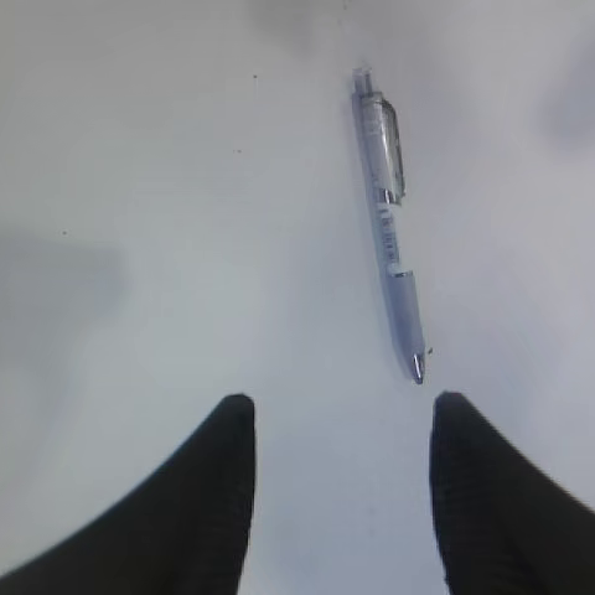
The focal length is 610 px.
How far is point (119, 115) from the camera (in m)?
0.270
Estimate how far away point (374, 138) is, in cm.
27.9
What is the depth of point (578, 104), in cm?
30.0
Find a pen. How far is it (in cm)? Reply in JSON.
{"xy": [377, 114], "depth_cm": 27.8}
